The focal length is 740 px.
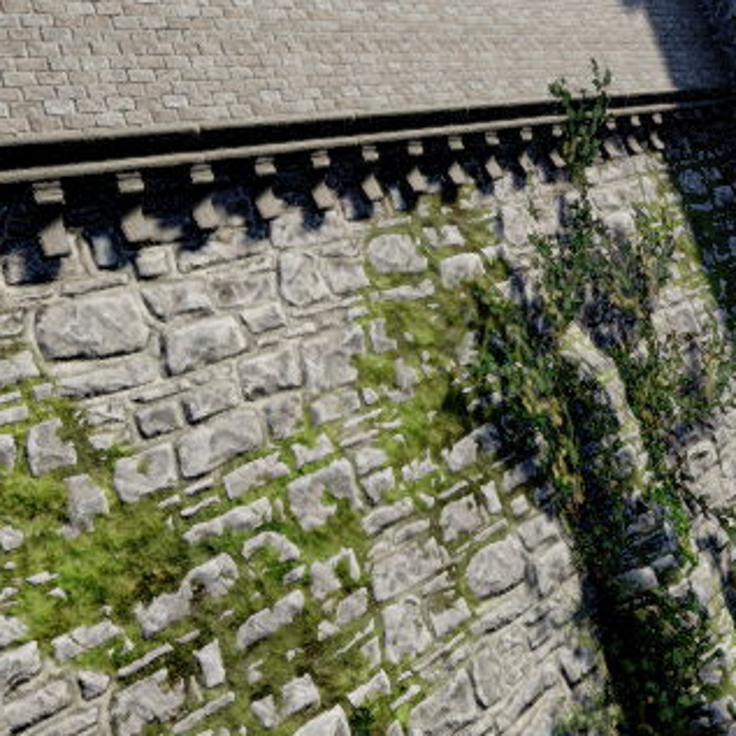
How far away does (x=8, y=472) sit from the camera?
812cm

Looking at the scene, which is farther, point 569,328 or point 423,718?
point 569,328

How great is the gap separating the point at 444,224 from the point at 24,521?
7745 mm

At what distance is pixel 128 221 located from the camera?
9.00 m

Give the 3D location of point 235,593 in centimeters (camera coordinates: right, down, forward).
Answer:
(-161, 258, 958)

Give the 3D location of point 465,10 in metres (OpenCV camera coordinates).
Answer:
(1.83, -6.69, 12.93)

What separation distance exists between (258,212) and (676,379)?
949 centimetres

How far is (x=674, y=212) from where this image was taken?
17157mm

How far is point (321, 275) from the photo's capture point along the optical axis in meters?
10.9

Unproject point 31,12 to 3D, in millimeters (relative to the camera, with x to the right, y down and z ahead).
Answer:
(-4037, -4237, 8089)

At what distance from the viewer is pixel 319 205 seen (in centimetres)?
1074

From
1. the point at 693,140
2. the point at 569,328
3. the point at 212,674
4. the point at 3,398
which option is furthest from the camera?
the point at 693,140

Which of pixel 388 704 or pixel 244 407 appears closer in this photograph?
pixel 244 407

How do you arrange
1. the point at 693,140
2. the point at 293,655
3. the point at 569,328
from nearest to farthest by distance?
the point at 293,655 → the point at 569,328 → the point at 693,140

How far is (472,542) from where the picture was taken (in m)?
12.0

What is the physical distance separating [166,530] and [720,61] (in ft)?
60.1

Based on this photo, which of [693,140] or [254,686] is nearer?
[254,686]

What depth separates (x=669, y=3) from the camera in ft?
58.5

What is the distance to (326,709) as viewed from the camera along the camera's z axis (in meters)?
10.2

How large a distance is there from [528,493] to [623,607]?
2.47 m

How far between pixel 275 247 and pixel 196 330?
1.74 metres

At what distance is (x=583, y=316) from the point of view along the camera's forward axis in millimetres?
14498

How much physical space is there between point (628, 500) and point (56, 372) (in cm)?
960
